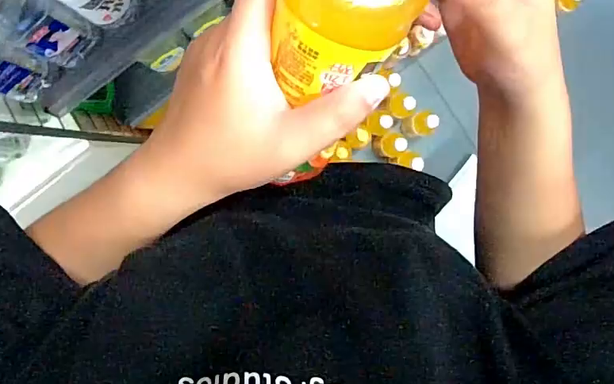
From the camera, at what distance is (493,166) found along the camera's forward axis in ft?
0.974

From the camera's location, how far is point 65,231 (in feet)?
0.958

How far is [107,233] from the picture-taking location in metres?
0.277

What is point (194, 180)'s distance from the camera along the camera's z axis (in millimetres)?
246

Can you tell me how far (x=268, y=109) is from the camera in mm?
227

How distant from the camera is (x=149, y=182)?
25.9 cm

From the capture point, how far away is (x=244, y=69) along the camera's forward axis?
22.1 centimetres

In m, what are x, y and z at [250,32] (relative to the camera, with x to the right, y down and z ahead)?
(-0.026, -0.074, 0.218)

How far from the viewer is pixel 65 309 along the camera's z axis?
0.260 meters

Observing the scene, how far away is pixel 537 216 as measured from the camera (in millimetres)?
289
